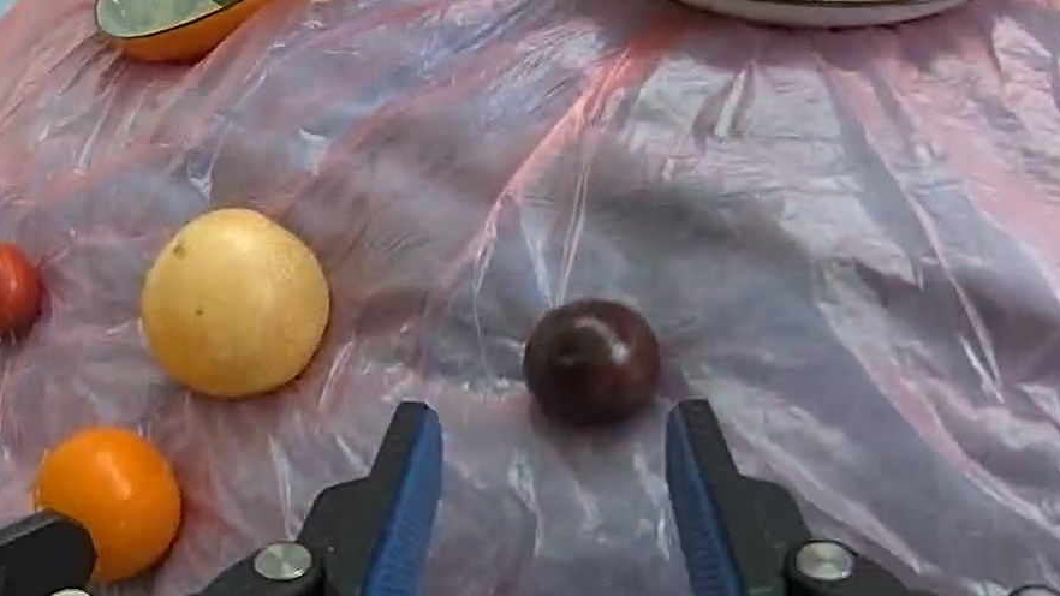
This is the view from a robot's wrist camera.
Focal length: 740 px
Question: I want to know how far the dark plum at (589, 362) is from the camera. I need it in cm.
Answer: Maybe 14.4 centimeters.

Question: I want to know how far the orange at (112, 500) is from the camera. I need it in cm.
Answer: Maybe 14.7 centimeters.

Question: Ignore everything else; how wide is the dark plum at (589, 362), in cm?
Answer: I'd say 2.8 centimeters.

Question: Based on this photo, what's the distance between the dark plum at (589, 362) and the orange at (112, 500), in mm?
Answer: Around 120 millimeters.

